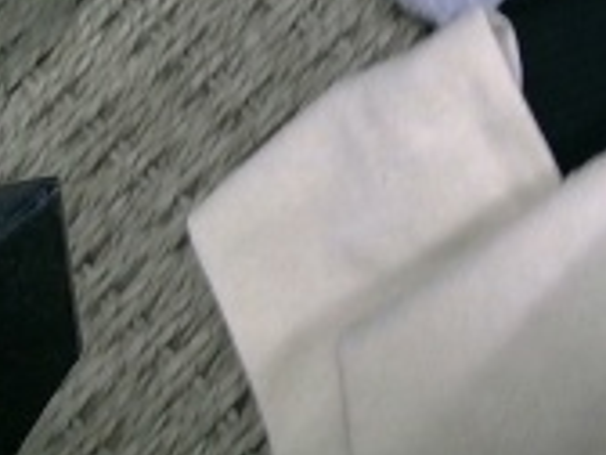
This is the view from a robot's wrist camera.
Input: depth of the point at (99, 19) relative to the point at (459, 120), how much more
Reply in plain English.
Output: By about 46 mm.
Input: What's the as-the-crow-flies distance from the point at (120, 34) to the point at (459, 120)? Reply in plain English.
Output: I get 93 mm.
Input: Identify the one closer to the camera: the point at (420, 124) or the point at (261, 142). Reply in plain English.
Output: The point at (420, 124) is closest.
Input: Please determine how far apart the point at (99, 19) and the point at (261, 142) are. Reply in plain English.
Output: That's roughly 53 mm.
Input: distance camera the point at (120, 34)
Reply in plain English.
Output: Looks like 202 mm.
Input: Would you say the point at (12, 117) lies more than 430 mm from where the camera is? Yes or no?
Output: No.
